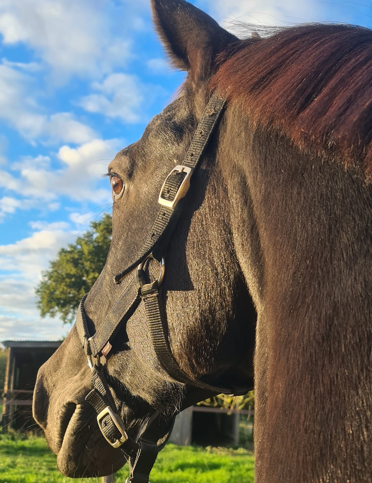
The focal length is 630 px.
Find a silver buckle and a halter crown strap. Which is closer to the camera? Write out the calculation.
Silver buckle: at (116, 424), depth ~ 79.1 cm
Halter crown strap: at (178, 183), depth ~ 69.4 cm
Comparison: 69.4 < 79.1
Answer: halter crown strap
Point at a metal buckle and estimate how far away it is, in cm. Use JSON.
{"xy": [180, 188], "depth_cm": 68.8}
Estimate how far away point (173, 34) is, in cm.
74.0
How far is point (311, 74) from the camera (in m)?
0.609
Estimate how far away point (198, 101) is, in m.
0.723
